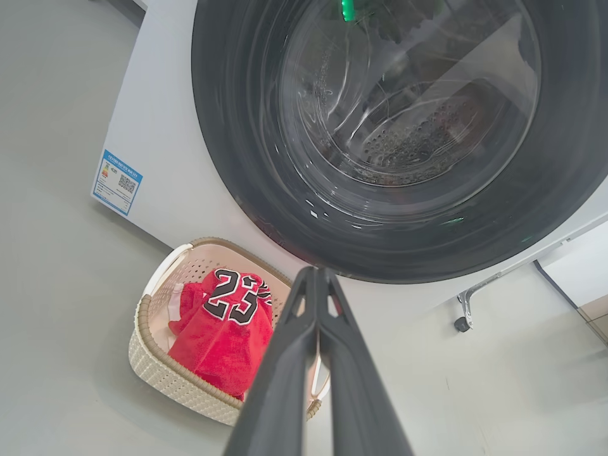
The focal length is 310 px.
Find the depth of the point at 380,243.
Answer: Measured from the camera, the point at 380,243 is 0.408 m away.
I'm checking: the point at 539,189 further than 0.2 m from the camera? Write 1 for yes and 0 for no.
Answer: 1
Depth of the point at 357,245 from the viewer?
Answer: The z-distance from the camera to the point at 357,245 is 0.416 m.
Between the point at 416,263 and the point at 357,245, what's the distance?
Answer: From the point at 416,263 to the point at 357,245 it is 0.077 m.
What distance is the point at 344,259 from the camera at?
Answer: In camera coordinates, the point at 344,259 has a depth of 0.421 m.
Tell me the distance from the viewpoint to the point at 404,190.
Answer: The estimated depth of the point at 404,190 from the camera is 0.407 m.
What distance separates the point at 416,263 from the camera?
Answer: The depth of the point at 416,263 is 0.390 m.
